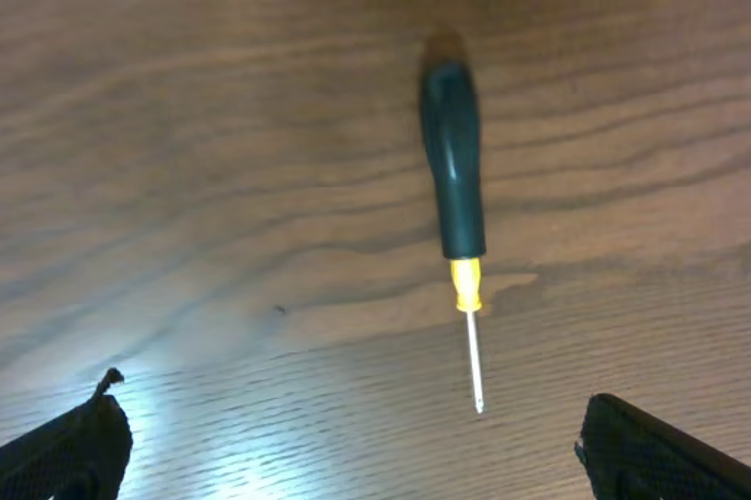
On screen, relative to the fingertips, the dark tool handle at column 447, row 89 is higher.
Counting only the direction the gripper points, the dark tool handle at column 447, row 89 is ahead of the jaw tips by 4.5 inches.
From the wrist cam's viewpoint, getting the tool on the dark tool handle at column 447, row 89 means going up.
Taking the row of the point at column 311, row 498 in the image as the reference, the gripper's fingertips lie above it.
